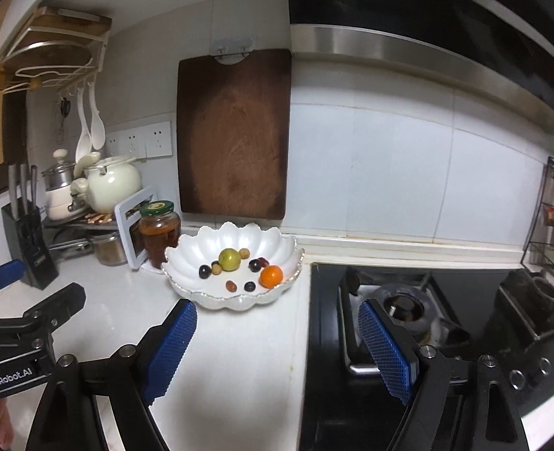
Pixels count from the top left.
Q: How much farther away does point <379, 214> sit than point <300, 81>? Round it. Write numbers in words.
A: four inches
Q: is point <356, 250> more distant from the lens than point <250, 132>
True or false?
A: true
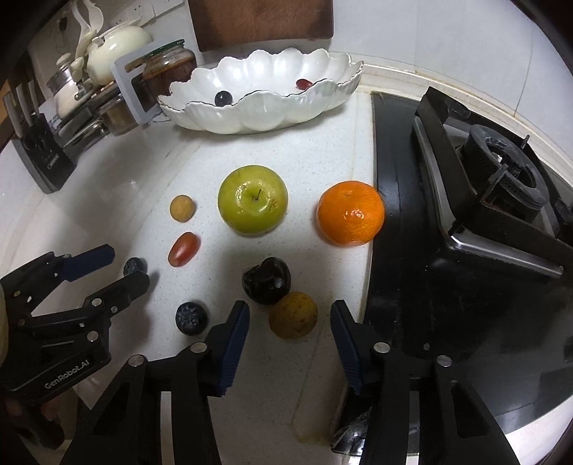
Q: How much farther away does point <380, 91> sit than point <197, 204>? Round it. Write numbers in words.
A: four inches
Q: is point <365, 77> more distant from the lens than point <289, 179>
True or false?
A: true
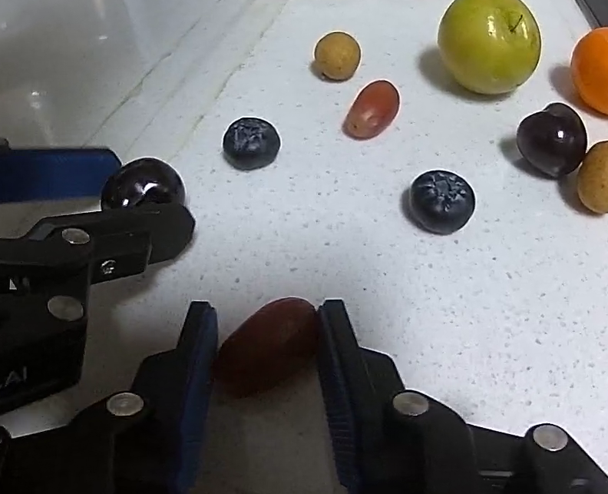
Q: How much farther away does point <363, 35> sit than point <602, 43>? Round it. Write numbers in words.
A: three inches
Q: is point <312, 170> more distant from the lens than point <532, 289>
True or false?
A: true
